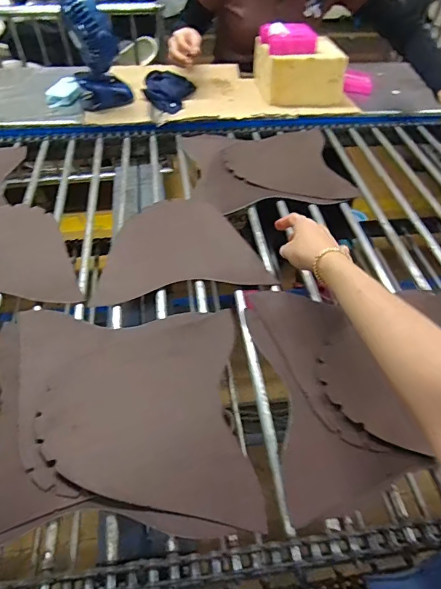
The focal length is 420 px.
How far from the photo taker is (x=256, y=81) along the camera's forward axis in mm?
1058

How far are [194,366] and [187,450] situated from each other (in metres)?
0.101

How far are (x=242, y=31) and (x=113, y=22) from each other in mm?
507

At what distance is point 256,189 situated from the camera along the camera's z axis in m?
0.778

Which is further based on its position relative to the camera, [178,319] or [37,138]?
[37,138]

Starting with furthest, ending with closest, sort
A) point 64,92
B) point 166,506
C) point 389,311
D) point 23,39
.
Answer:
1. point 23,39
2. point 64,92
3. point 166,506
4. point 389,311

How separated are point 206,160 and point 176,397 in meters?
0.515

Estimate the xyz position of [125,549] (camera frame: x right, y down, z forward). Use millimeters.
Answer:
(-104, 279, 466)

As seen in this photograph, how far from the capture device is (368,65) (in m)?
1.140

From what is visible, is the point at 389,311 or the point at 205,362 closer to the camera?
the point at 389,311

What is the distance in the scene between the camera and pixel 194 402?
0.503 metres

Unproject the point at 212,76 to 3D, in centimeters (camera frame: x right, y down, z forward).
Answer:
(-2.0, -54.6, 104.9)

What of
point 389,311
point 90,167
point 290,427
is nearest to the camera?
point 389,311

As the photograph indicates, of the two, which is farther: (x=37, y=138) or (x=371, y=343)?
(x=37, y=138)

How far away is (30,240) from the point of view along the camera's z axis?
68.5 cm

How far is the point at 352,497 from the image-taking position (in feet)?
1.467

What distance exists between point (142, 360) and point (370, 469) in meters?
0.291

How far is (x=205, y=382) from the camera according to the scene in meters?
0.515

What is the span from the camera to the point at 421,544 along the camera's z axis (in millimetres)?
411

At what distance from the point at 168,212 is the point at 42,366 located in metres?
0.328

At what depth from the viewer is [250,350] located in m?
0.554

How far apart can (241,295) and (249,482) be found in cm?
26.2

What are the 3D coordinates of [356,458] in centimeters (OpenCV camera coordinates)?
(14.8, 17.9, 46.2)
